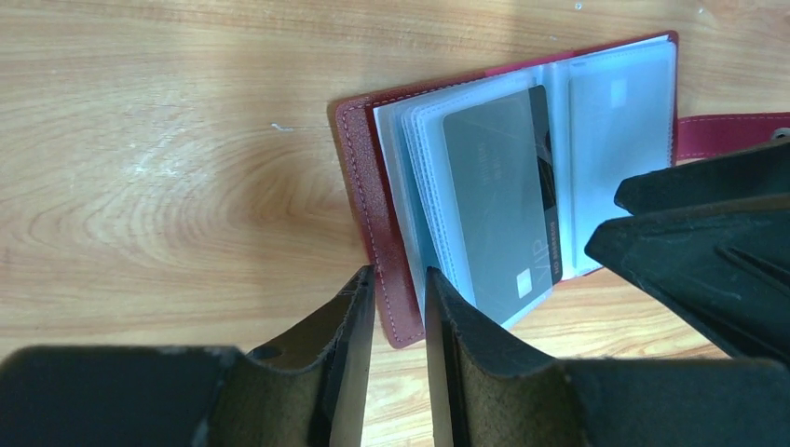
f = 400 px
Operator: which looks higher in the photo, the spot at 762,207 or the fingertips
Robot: The spot at 762,207.
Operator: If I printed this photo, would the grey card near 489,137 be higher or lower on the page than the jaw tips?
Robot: Higher.
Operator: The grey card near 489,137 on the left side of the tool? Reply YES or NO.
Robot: NO.
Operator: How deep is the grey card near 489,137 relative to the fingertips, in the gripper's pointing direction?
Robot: Approximately 3cm.
